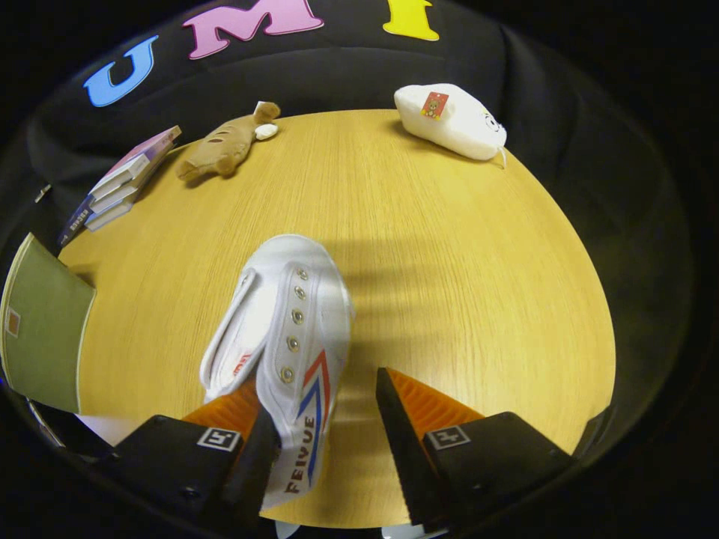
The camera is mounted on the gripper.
Q1. Of the brown plush toy at [228, 141] and the wooden table at [449, 300], which is a longer way from the camera? Use a full sentence.
A1. For the brown plush toy at [228, 141] versus the wooden table at [449, 300], the deeper object is the brown plush toy.

Q2. Tell me how far into the scene the white plush toy at [449, 120] sits, measured from the camera. Use a full sentence.
A2. Measured from the camera, the white plush toy at [449, 120] is 248 mm away.

Q3. Say the depth of pixel [215, 276]. Use a full sentence.
A3. The camera's distance to pixel [215, 276] comes out to 219 mm.

Q4. What distance is pixel [412, 389] from the camera at? Use a full sentence.
A4. The camera is separated from pixel [412, 389] by 112 mm.

Q5. How distant is the white plush toy at [449, 120] from the brown plush toy at [228, 141]? Use a full sentence.
A5. As the crow flies, the brown plush toy at [228, 141] to the white plush toy at [449, 120] is 333 mm.

Q6. Pixel [158, 148] is how far from the camera? Use a full sentence.
A6. From the lens, pixel [158, 148] is about 327 mm away.

Q7. Find the distance between the wooden table at [449, 300] and pixel [158, 148]. Use a full sentence.
A7. As the crow flies, the wooden table at [449, 300] to pixel [158, 148] is 612 mm.

